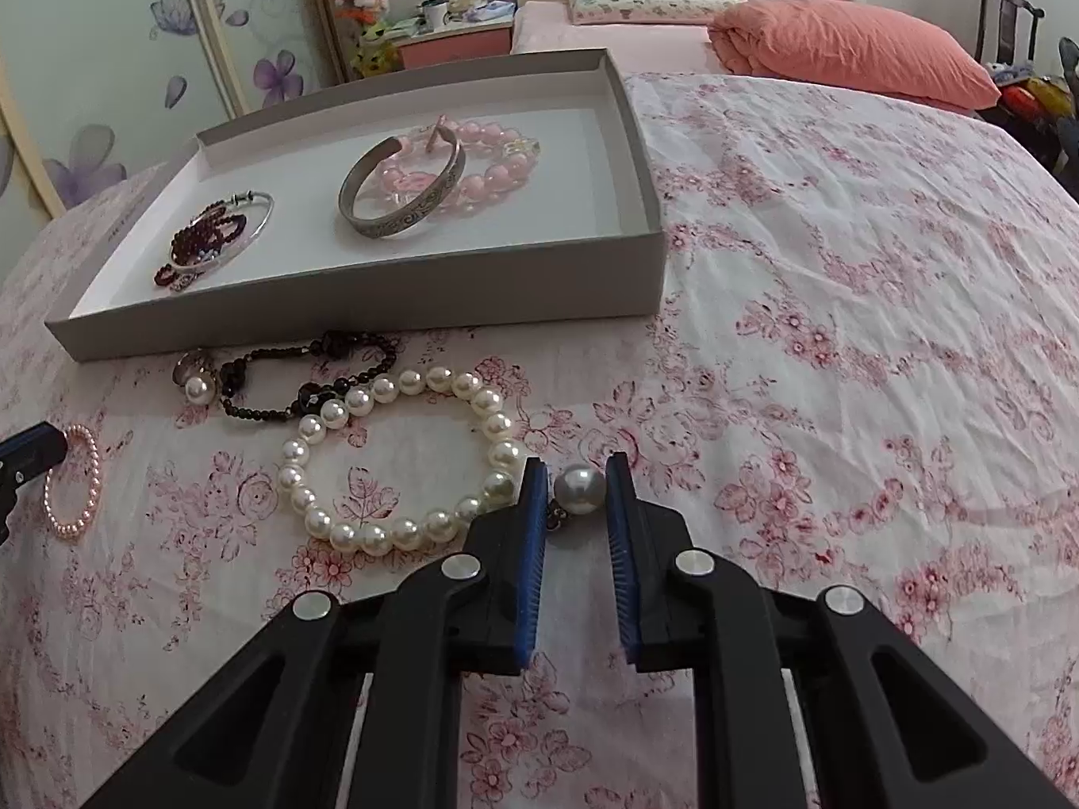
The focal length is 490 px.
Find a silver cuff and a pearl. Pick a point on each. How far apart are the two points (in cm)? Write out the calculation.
Silver cuff: at (403, 218), depth ≈ 19.5 cm
Pearl: at (579, 486), depth ≈ 12.1 cm
Offset in the image plane ≈ 11.8 cm
Depth offset = 19.5 − 12.1 = 7.4 cm
Distance = √(offset in the image plane² + depth offset²) = √(11.8² + 7.4²) = 13.9 cm
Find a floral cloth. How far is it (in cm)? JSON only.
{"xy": [901, 379], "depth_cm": 14.3}
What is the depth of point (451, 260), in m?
0.139
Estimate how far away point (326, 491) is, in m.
0.129
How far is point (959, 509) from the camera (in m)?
0.110
